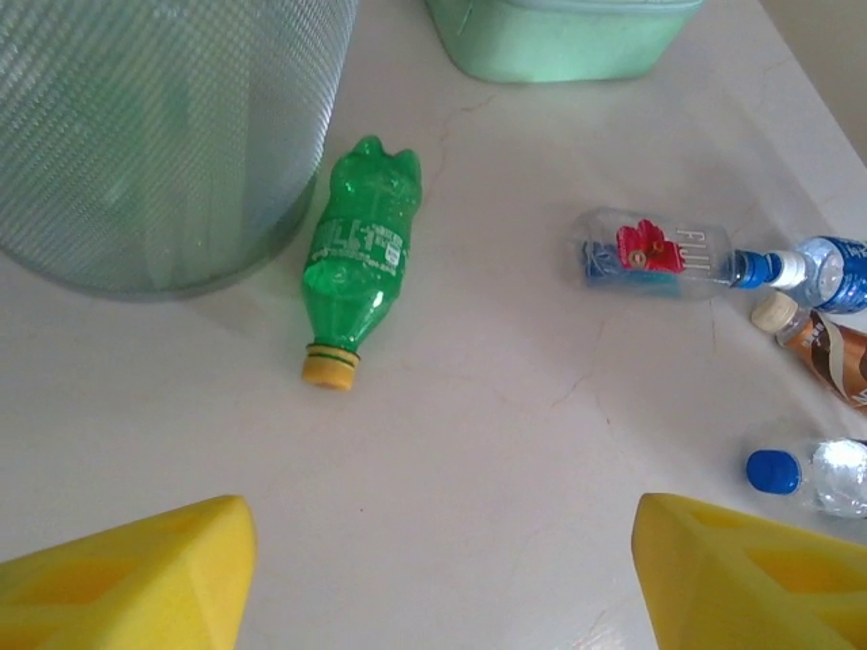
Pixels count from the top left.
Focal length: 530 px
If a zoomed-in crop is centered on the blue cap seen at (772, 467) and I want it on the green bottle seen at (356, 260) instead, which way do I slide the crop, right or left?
Left.
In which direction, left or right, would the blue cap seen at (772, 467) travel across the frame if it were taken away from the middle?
Right.
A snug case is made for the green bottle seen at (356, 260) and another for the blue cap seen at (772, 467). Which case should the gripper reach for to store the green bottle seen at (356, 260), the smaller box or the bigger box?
The bigger box.
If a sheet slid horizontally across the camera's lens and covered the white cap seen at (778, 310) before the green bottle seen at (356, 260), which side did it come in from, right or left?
Right.
